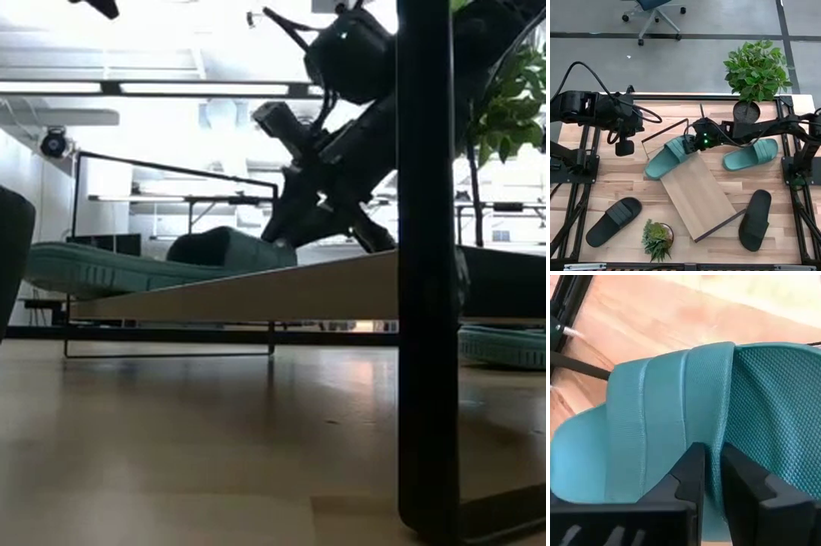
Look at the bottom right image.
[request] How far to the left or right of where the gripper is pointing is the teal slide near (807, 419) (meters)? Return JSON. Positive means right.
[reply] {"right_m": 0.036}
